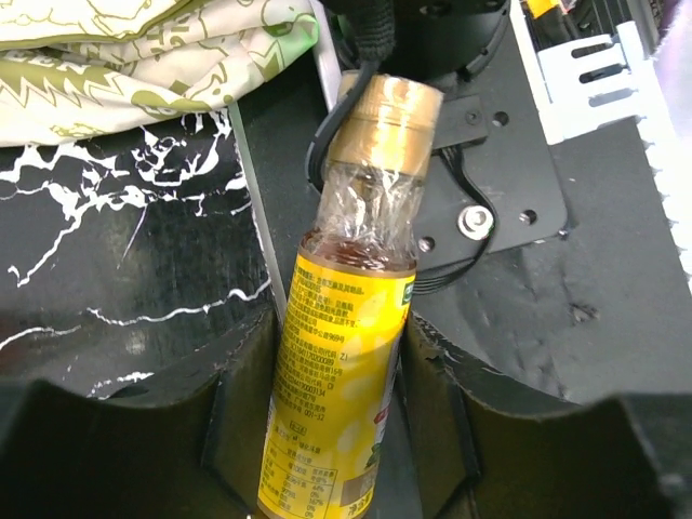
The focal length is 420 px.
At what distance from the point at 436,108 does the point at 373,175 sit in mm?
26

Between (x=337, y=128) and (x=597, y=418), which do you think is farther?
(x=337, y=128)

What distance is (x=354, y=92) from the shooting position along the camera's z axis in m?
0.108

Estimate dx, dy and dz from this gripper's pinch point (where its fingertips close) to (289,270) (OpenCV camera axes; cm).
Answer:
(-2.4, -1.6, 4.0)

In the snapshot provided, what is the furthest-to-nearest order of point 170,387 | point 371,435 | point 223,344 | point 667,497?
point 371,435, point 223,344, point 170,387, point 667,497

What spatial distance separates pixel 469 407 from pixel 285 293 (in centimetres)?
12.9

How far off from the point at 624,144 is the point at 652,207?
0.027 meters

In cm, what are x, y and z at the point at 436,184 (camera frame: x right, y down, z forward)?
(3.5, -3.2, 16.8)

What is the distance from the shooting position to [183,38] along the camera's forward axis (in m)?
0.180

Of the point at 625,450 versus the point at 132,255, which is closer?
the point at 625,450

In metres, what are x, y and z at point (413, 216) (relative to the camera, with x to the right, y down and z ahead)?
(0.019, -0.014, 0.124)

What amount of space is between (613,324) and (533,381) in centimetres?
3.8

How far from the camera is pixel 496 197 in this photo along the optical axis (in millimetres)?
165

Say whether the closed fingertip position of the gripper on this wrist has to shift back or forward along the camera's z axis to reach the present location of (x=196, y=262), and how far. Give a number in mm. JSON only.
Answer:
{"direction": "forward", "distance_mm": 40}

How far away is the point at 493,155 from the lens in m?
0.166

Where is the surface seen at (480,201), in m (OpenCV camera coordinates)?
(0.052, -0.024, 0.166)

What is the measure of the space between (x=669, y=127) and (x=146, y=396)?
20.2 cm

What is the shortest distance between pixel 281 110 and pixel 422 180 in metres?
0.103

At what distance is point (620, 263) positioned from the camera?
0.537ft

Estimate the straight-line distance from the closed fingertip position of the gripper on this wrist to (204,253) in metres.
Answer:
0.077

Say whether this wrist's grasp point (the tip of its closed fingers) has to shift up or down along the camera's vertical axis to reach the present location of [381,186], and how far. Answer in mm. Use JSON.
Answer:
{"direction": "up", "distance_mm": 40}

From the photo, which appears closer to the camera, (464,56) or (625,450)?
(625,450)

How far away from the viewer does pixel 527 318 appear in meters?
0.168

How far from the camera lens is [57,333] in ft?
0.644

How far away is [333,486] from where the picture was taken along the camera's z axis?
123mm

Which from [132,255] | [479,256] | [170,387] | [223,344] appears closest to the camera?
[170,387]

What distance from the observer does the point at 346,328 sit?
117mm
